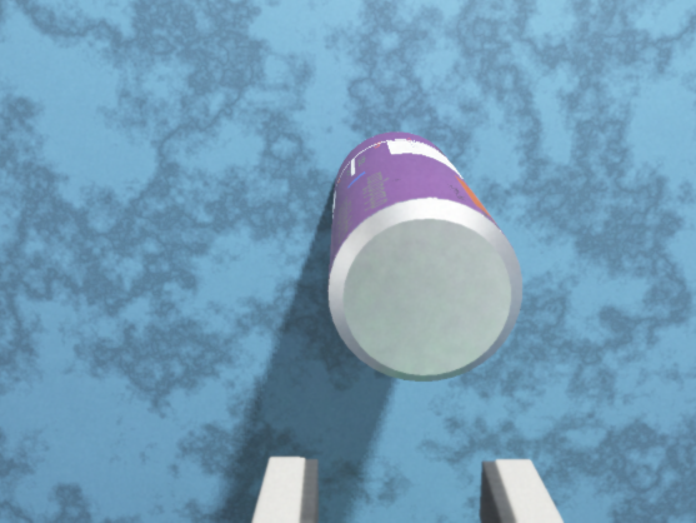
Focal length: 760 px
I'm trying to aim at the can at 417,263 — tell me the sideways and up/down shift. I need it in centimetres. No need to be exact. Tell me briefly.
Move the gripper 1 cm right and 2 cm up.
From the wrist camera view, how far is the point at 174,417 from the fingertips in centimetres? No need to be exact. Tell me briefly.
25 cm, roughly.
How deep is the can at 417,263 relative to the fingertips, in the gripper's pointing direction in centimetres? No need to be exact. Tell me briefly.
7 cm or so.
